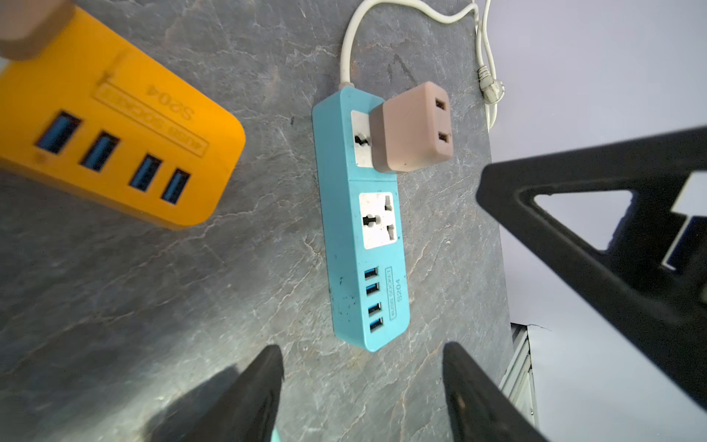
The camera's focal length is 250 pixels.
### Ignore everything else; how wide is the long blue power strip at [357, 190]?
6 cm

### Please tell me the depth of the long blue power strip at [357, 190] as seen from the camera.
16 cm

